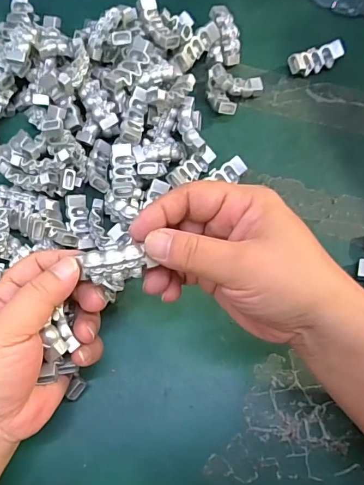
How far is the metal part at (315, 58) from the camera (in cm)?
37.4
